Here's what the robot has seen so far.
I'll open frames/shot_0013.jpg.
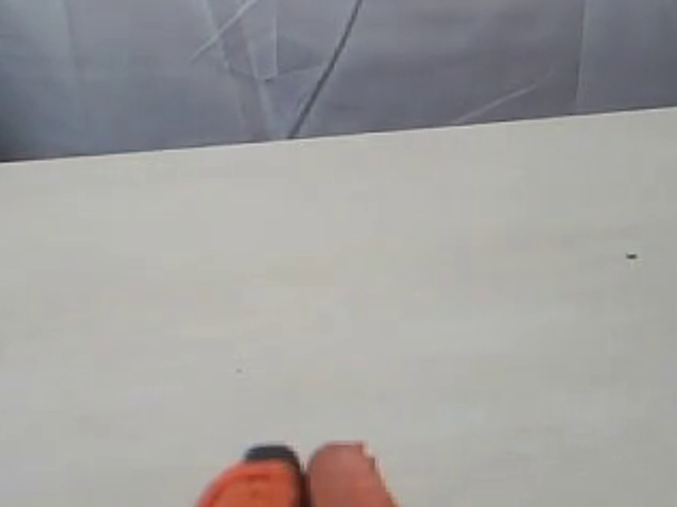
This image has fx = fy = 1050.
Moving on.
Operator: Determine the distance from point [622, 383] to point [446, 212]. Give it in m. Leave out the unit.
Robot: 0.177
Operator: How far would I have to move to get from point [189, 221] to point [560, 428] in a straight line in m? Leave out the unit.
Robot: 0.259
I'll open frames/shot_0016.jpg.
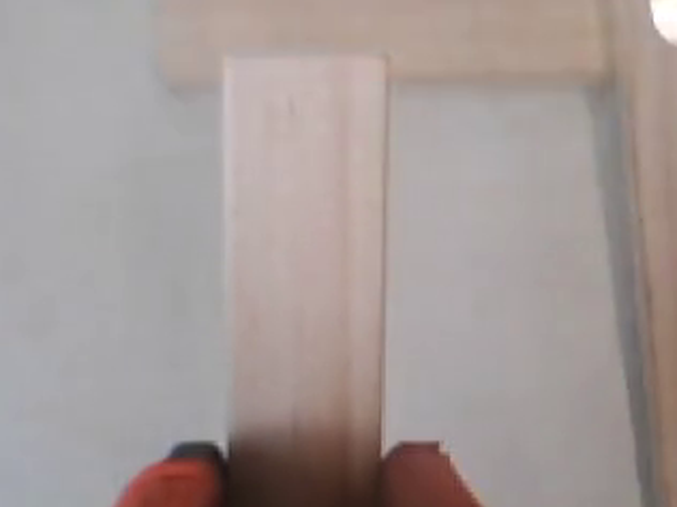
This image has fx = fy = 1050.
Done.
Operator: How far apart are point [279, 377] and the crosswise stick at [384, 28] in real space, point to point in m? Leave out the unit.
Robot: 0.105
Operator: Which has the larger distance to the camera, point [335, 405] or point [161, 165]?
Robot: point [161, 165]
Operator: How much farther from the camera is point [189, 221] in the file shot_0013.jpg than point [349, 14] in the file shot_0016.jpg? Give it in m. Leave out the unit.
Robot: 0.409
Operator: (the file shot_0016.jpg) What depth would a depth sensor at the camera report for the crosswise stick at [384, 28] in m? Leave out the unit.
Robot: 0.194
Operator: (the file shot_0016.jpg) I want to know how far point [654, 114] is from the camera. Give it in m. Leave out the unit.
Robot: 0.185
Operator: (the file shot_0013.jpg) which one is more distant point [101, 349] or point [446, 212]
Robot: point [446, 212]
